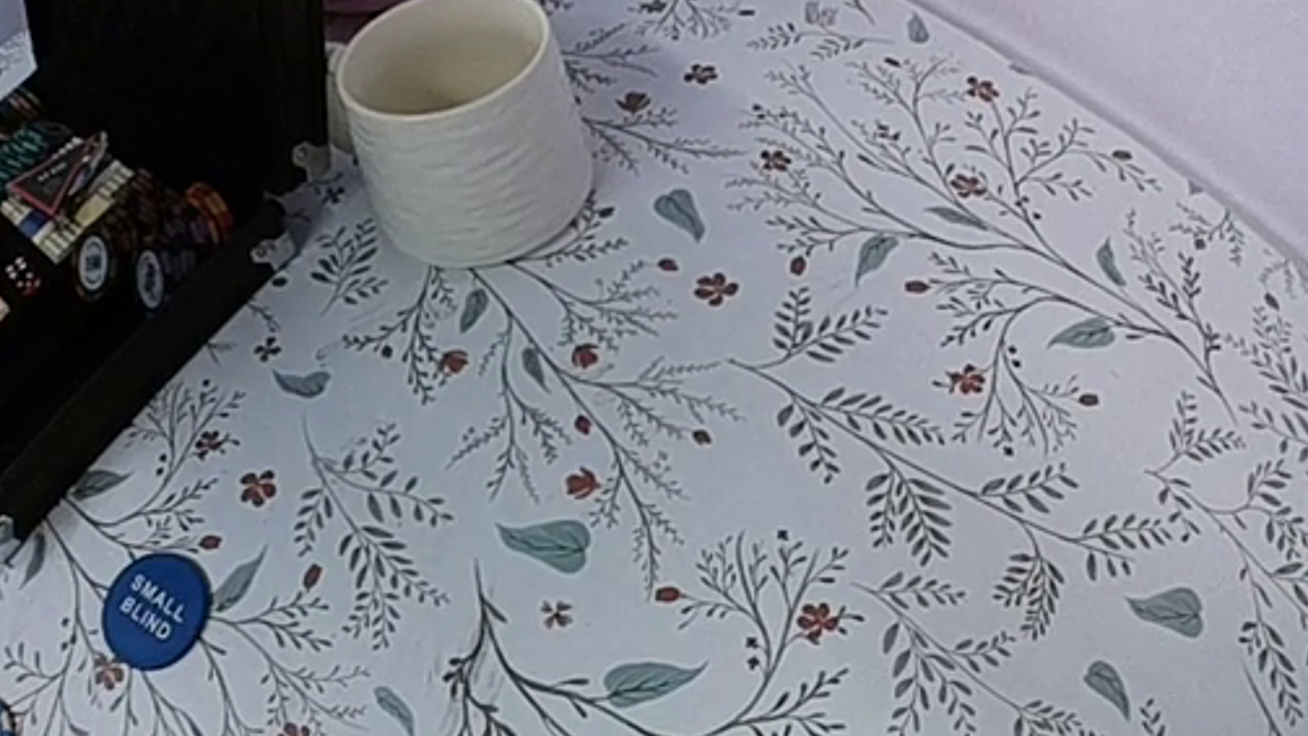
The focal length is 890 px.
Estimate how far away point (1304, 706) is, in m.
0.227
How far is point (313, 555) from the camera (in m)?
0.319
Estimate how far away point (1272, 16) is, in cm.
28.2
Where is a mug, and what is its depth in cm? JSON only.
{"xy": [461, 149], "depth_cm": 32.1}
